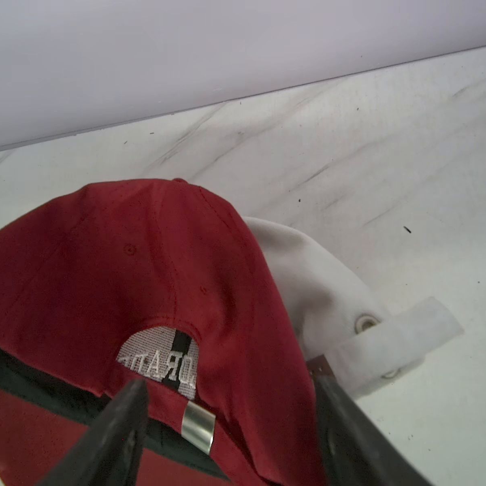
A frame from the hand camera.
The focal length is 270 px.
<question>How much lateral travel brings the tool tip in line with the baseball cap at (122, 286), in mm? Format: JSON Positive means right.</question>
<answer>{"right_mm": -71}</answer>
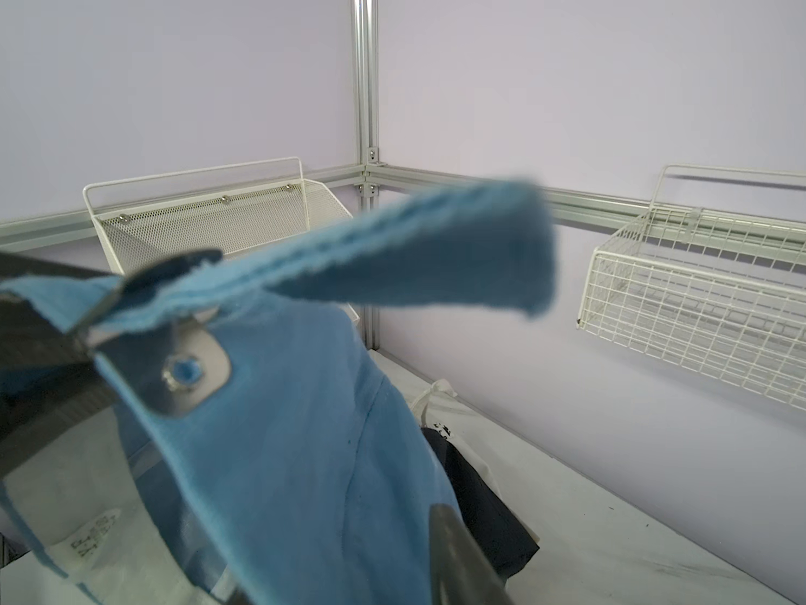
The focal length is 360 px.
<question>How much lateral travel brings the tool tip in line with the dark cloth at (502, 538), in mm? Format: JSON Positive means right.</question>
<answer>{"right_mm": 156}</answer>
